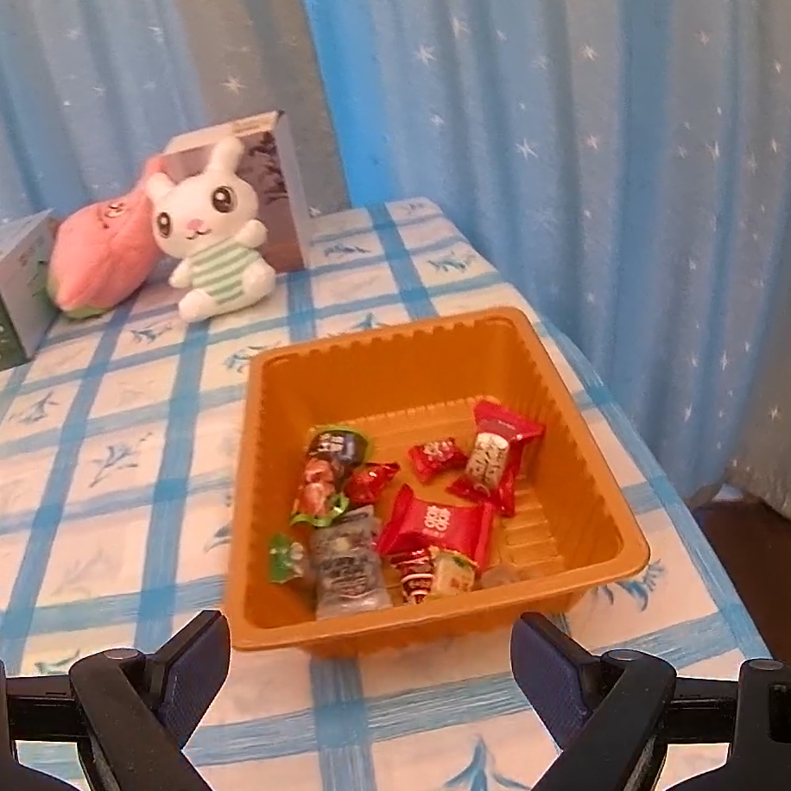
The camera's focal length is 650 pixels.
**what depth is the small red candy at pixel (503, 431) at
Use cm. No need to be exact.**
That's 42 cm.

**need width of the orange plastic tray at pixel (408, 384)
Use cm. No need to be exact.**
22 cm

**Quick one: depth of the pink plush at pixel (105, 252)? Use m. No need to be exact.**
The depth is 0.72 m.

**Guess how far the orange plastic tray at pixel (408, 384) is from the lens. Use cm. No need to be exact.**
Its depth is about 52 cm.

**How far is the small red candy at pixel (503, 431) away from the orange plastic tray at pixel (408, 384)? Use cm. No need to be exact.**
They're about 12 cm apart.

